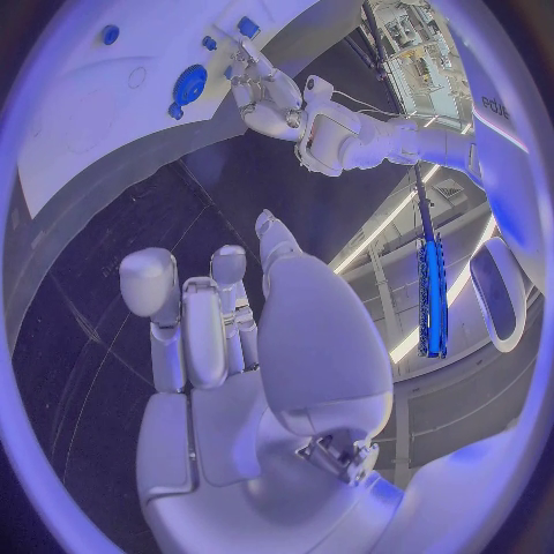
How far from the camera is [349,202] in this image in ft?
3.80

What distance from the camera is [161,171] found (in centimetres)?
59.1

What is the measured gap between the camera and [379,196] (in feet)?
3.85

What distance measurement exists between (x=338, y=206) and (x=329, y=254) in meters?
0.38

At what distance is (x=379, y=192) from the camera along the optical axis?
114.9cm

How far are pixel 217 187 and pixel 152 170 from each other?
0.61 m

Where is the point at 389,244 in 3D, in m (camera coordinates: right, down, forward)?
(2.558, -0.559, 2.783)

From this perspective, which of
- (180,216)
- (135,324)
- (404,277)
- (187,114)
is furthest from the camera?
(404,277)

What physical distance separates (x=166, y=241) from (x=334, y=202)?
3.878 ft

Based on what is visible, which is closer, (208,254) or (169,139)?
(169,139)

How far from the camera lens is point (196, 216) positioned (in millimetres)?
790

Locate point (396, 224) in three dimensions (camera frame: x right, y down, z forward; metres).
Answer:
(2.741, -0.911, 2.698)

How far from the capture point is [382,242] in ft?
9.30

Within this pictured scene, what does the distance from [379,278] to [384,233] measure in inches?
50.57

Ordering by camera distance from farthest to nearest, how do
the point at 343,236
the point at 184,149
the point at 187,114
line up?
the point at 343,236
the point at 184,149
the point at 187,114

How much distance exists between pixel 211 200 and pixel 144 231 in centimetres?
39.8

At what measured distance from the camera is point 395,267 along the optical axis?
2.21 m

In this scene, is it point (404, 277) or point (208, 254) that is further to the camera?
point (404, 277)

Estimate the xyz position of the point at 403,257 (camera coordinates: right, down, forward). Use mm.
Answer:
(2328, -259, 2162)

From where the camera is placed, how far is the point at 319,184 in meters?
1.03

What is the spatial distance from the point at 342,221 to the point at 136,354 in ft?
5.20

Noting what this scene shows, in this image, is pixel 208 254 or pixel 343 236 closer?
pixel 208 254

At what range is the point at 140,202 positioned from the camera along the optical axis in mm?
547
